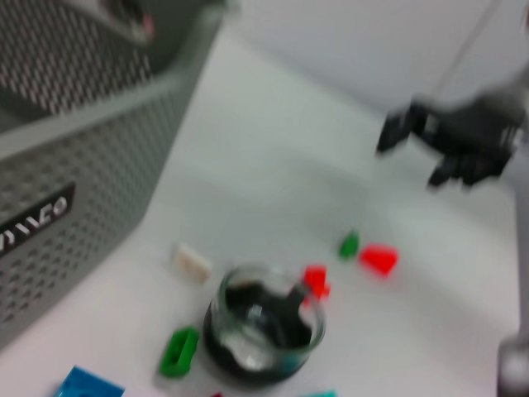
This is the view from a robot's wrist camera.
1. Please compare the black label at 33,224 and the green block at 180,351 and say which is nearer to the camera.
the black label
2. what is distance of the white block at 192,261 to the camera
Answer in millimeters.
387 millimeters
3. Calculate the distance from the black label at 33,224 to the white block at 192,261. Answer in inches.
6.6 inches
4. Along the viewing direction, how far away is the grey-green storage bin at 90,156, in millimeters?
248 millimeters
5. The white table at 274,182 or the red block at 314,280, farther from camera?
the white table
